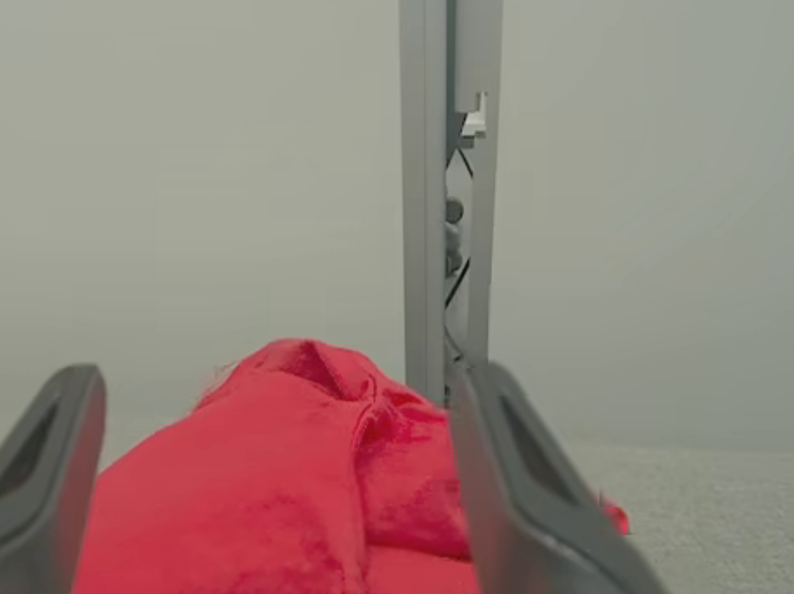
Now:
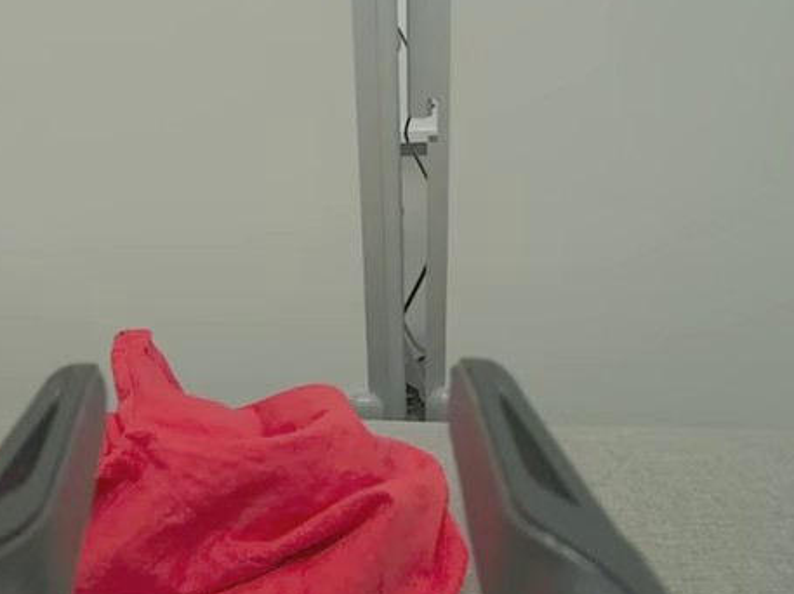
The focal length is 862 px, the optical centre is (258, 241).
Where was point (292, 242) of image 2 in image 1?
[329, 240]
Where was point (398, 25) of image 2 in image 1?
[447, 12]
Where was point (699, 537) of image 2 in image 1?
[773, 580]
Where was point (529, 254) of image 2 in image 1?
[578, 257]
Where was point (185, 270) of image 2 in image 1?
[217, 266]
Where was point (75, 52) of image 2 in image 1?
[108, 40]
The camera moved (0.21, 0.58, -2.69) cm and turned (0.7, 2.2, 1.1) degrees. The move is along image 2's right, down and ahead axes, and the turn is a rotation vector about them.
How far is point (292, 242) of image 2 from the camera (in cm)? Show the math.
Match in image 1: (329, 240)
Lens distortion: small
Without the rotation = (329, 240) rotated by (-0.7, -2.2, -1.1) degrees = (296, 249)
Parallax in y = 249 - 242 = 7 px, too small to triangulate
Depth by eye ≈ 74.6 cm
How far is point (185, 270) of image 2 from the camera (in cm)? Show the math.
Match in image 1: (217, 266)
Lens distortion: small
Without the rotation = (217, 266) rotated by (-0.7, -2.2, -1.1) degrees = (184, 278)
Parallax in y = 278 - 270 = 8 px, too small to triangulate
Depth by eye ≈ 76.8 cm
